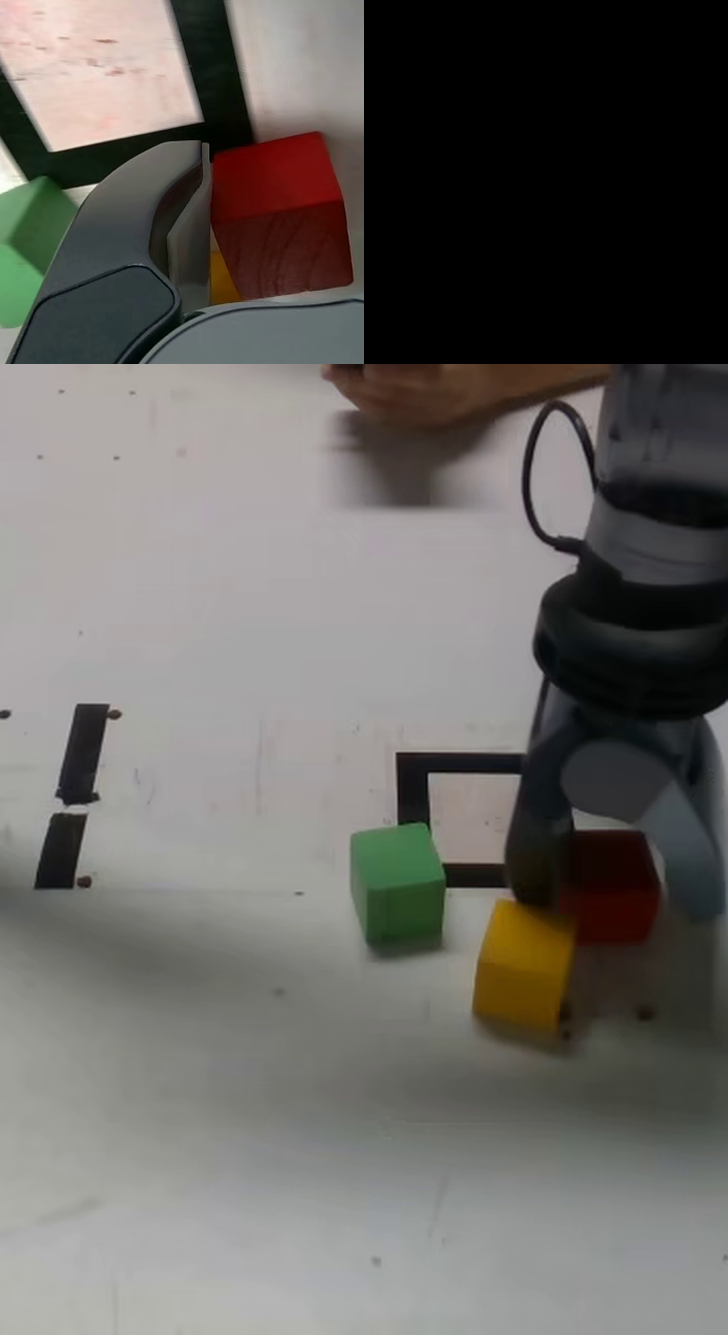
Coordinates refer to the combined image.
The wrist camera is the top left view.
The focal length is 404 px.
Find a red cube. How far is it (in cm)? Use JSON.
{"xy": [281, 215], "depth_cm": 12.0}
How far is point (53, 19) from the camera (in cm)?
12.5
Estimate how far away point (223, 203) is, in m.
0.13
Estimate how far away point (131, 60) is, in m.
0.13
